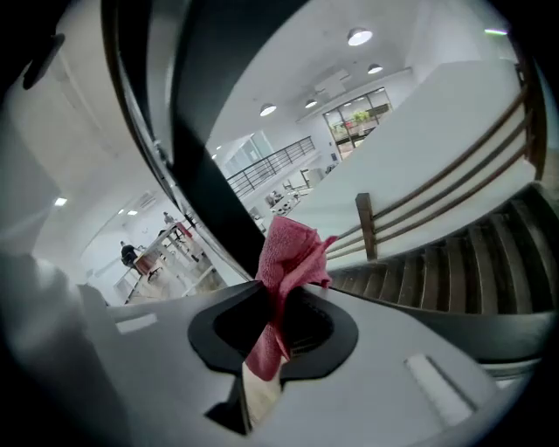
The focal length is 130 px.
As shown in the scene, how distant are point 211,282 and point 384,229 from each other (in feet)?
6.802

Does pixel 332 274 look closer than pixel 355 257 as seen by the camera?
No

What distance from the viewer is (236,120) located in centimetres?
358.6

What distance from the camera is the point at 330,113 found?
5061mm

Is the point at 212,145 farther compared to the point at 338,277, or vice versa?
the point at 212,145

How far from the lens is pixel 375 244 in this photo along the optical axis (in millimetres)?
1505

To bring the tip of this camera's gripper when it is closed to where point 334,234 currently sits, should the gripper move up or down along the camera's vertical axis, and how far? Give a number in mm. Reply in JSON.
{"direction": "down", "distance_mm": 216}

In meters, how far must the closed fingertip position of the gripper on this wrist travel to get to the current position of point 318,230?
2.153

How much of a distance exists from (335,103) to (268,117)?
3006 millimetres

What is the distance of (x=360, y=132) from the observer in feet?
15.658

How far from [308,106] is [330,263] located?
5.549m

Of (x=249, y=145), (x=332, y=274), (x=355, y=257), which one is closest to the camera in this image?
(x=355, y=257)

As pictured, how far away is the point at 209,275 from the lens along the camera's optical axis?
1.386m

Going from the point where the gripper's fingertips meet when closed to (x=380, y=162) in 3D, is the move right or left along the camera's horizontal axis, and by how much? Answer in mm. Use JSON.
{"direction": "right", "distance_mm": 940}

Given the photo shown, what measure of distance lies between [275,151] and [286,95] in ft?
7.680

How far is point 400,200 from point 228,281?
5.837 ft

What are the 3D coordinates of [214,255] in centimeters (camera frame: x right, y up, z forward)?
(-85.2, -50.4, 158.8)

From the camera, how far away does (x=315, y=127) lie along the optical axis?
575.2cm

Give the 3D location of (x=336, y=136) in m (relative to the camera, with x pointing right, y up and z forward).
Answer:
(2.833, 3.978, 5.600)

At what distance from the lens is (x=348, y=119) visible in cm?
472.9

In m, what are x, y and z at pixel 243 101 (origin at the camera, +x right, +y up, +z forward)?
(-1.121, 3.596, 3.236)

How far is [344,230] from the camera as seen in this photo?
1.760 m

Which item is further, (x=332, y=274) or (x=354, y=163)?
(x=332, y=274)

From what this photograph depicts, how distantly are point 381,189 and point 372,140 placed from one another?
0.480 meters

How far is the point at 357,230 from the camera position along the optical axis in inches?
61.20

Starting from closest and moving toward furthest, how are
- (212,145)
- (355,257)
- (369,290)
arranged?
1. (369,290)
2. (355,257)
3. (212,145)

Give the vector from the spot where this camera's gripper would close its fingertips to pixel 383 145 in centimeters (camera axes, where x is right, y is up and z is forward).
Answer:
(91.0, 67.9, 77.8)
